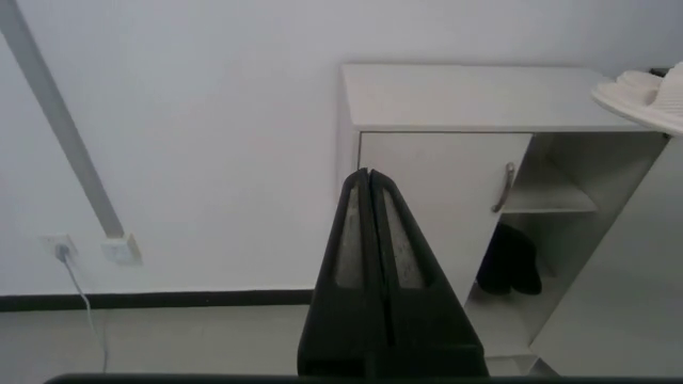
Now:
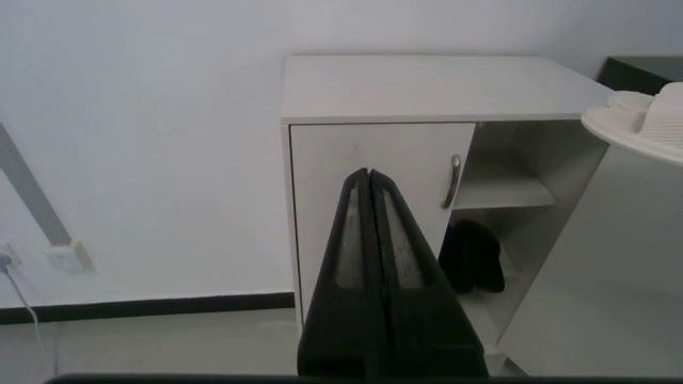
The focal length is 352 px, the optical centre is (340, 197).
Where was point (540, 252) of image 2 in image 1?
[579, 257]
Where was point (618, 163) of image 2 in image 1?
[664, 174]
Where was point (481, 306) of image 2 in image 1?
[512, 308]
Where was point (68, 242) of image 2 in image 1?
[122, 235]
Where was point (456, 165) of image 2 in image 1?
[509, 172]
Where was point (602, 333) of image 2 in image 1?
[642, 338]
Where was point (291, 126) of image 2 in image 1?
[362, 133]
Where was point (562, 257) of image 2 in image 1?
[603, 263]
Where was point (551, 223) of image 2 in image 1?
[591, 229]
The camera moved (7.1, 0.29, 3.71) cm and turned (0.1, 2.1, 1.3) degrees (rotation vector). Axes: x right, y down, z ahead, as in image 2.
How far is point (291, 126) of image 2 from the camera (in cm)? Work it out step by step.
Same point in image 1: (362, 133)
Lens distortion: small
Corrected for the turn = (362, 133) rotated by (-0.1, -2.1, -1.3) degrees = (348, 133)
Disparity in x = 348 - 291 = 57 px
Pixels from centre = 348 - 340 = 8 px
Depth = (focal length * move right - pixels from centre * move ahead) / disparity = (352 * 7.1 - 8 * 3.71) / 57 = (2499.2 - 29.68) / 57 = 2469.52 / 57 = 43.3 cm
